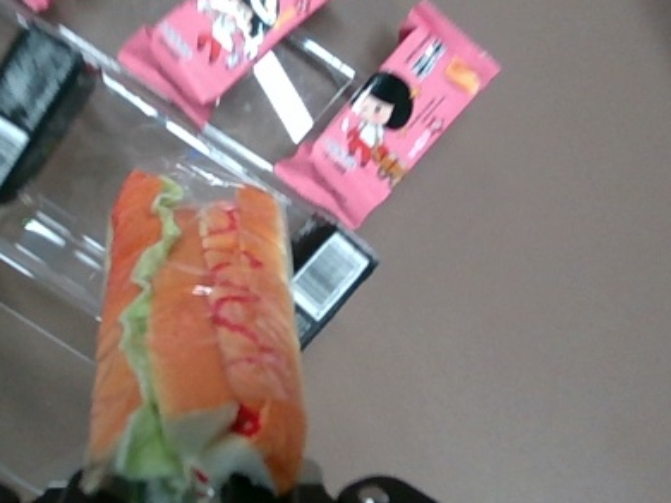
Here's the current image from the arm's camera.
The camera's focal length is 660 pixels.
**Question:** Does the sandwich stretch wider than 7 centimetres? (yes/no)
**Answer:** no

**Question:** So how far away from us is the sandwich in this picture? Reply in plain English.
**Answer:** The sandwich sits about 12 centimetres away.

